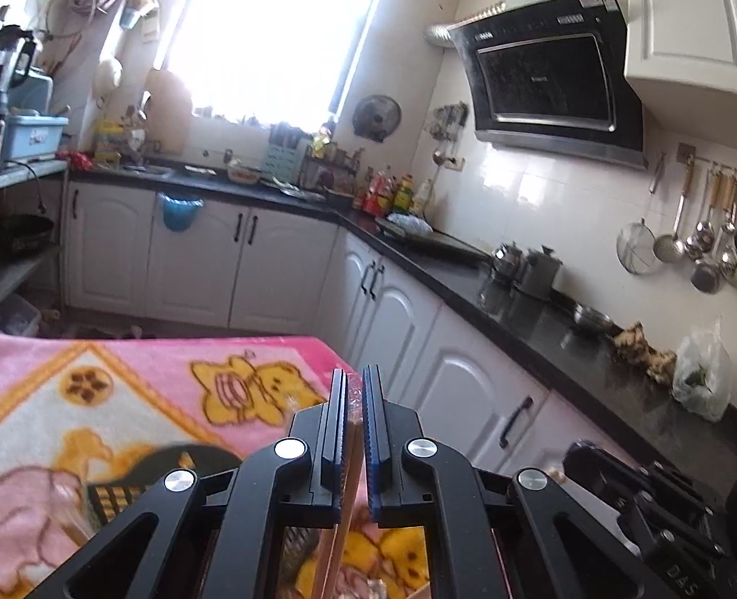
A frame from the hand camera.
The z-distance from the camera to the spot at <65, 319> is 1149mm.
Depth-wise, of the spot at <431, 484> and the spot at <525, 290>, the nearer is the spot at <431, 484>.
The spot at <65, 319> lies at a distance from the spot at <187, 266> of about 659mm.
